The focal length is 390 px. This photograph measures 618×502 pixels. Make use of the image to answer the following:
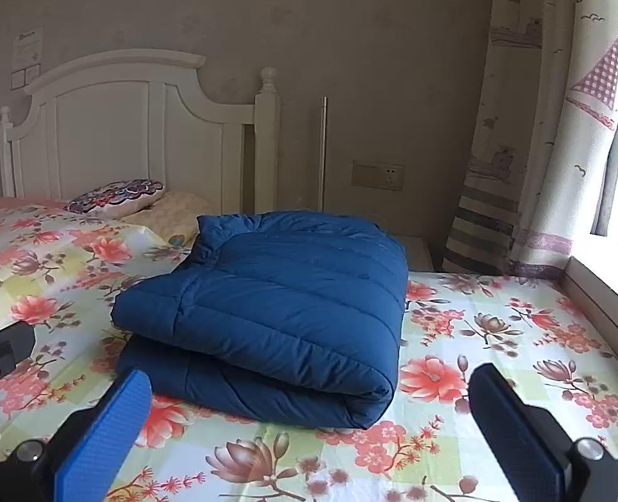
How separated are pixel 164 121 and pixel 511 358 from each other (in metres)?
1.325

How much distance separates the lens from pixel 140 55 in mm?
1210

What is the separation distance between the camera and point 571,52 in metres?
0.433

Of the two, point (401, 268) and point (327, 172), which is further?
point (327, 172)

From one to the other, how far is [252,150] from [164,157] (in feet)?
1.146

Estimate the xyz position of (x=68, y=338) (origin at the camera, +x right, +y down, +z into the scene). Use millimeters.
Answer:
(-300, 107, 409)

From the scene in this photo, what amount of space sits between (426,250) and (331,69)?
25.89 inches

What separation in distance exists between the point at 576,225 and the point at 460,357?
12.29 inches

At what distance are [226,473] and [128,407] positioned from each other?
0.215 meters

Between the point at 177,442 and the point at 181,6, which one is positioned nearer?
the point at 177,442

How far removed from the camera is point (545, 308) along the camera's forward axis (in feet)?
1.710

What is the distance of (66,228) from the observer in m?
0.642

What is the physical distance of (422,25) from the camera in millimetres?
1054

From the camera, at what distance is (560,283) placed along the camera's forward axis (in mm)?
564

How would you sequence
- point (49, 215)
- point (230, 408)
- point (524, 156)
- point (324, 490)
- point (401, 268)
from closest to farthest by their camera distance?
point (324, 490) < point (230, 408) < point (401, 268) < point (49, 215) < point (524, 156)

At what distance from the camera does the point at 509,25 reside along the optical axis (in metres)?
0.780

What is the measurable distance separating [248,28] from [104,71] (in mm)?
611

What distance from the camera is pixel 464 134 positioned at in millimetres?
1141

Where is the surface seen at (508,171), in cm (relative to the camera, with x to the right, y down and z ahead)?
(48.4, -19.7, 84.6)

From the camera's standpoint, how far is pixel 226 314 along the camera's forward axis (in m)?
0.310

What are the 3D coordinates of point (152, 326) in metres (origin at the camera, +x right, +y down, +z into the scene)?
(-0.136, 0.065, 0.314)

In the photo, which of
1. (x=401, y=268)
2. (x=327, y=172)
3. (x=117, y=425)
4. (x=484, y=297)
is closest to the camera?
(x=117, y=425)

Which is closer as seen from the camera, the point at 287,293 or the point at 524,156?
the point at 287,293
